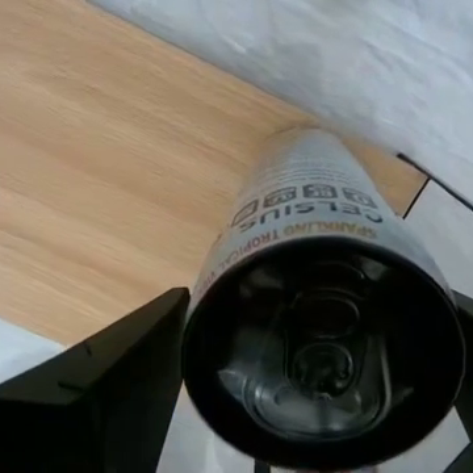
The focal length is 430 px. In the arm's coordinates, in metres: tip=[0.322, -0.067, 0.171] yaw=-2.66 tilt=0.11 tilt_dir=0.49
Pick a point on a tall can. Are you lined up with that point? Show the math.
Tall can: pixel (325, 343)
Where the gripper would land: (320, 308)
Error right in the image ~ 0.001 m
Error up in the image ~ 0.007 m, after correcting for the viewing angle (in raw pixels, the point is below the landing spot)
Image right, in the arm's axes = (cos(yaw), sin(yaw)) = (cos(-2.66), sin(-2.66)) = (-0.886, -0.463)
Image up, in the arm's axes = (-sin(yaw), cos(yaw)) = (0.463, -0.886)
Move = error right * image right + error up * image up = 0.001 * (-0.886, -0.463) + 0.007 * (0.463, -0.886) = (0.002, -0.007) m
New position = tip + move = (0.322, -0.067) + (0.002, -0.007) = (0.324, -0.074) m
Length of the move = sqrt(0.002**2 + (-0.007)**2) = 0.007 m
Lined up (within 0.02 m)? 0.007 < 0.02, so yes
